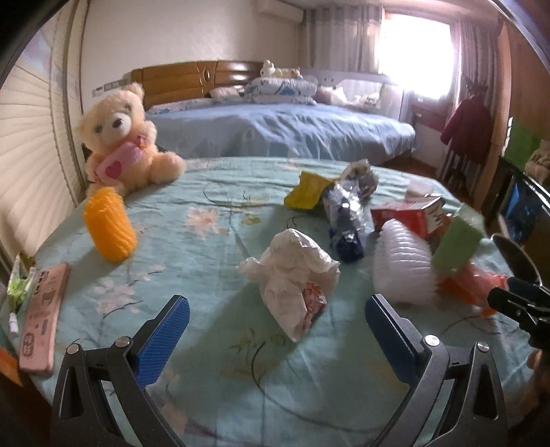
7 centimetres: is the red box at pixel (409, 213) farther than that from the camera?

Yes.

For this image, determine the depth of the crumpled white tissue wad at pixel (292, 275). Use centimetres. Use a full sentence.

The estimated depth of the crumpled white tissue wad at pixel (292, 275) from the camera is 14.4 centimetres.

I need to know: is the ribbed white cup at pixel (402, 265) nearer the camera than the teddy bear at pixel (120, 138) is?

Yes.

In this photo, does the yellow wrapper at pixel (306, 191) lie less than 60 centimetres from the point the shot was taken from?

Yes.

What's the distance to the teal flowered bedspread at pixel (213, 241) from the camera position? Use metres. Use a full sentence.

Looking through the camera, the teal flowered bedspread at pixel (213, 241) is about 0.229 metres away.

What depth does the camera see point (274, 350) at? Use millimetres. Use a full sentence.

Seen from the camera, point (274, 350) lies at a depth of 137 millimetres.

